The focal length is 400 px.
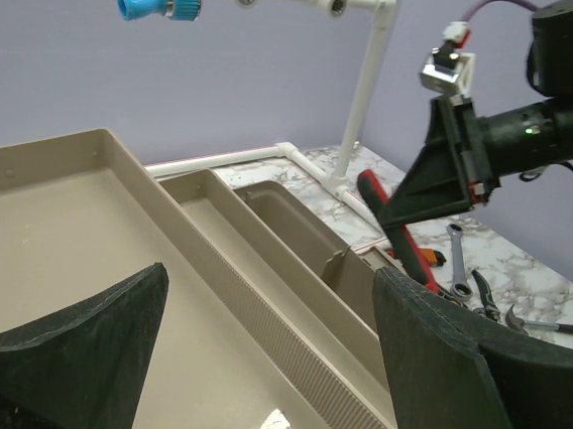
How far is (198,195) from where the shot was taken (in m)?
0.476

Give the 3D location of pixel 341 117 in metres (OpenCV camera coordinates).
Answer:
(0.146, -0.258, 1.060)

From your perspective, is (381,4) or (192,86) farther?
(192,86)

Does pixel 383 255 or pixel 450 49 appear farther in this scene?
pixel 383 255

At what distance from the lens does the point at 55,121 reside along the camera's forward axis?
66.1 cm

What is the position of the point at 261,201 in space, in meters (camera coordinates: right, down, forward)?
(-0.037, -0.018, 0.592)

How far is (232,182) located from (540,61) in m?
0.618

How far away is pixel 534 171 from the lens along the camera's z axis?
35.2 cm

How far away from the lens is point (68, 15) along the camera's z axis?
1.922 feet

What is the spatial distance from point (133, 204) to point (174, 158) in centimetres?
50.7

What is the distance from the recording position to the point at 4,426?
0.205ft

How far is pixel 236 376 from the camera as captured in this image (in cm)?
24.3

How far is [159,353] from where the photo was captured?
24.3 centimetres

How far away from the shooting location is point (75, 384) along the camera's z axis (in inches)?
3.26

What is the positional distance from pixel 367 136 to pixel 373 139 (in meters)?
0.023

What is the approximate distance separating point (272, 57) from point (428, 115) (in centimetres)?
40.7

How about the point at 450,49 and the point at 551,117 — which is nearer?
the point at 551,117
